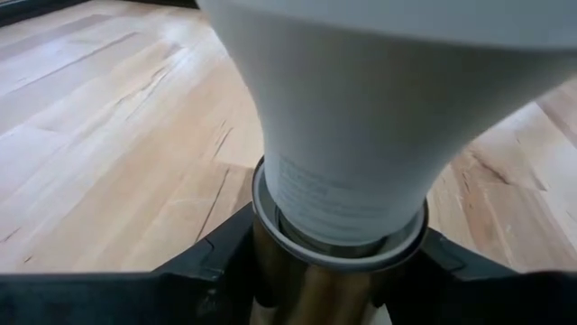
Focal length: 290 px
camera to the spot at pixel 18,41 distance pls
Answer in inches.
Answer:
It's roughly 12 in from the lens.
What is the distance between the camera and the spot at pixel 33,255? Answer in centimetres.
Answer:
I'd say 14 cm.
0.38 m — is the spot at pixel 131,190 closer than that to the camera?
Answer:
yep
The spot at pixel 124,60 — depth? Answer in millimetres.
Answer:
Estimated at 283 mm.
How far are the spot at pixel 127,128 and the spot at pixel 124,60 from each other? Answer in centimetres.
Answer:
About 12 cm, straight-line.
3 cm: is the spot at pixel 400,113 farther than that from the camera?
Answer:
yep
